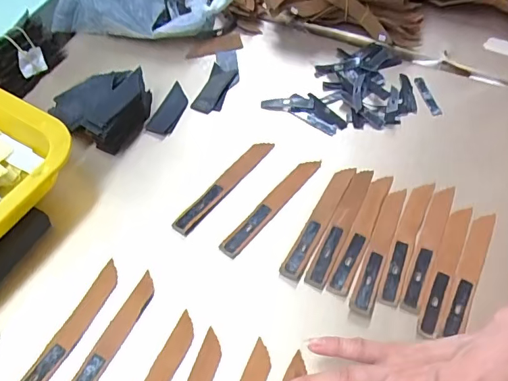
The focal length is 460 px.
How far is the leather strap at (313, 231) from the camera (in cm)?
39.1
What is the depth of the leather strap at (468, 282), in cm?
36.6
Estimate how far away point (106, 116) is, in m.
0.423
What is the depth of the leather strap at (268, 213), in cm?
40.7
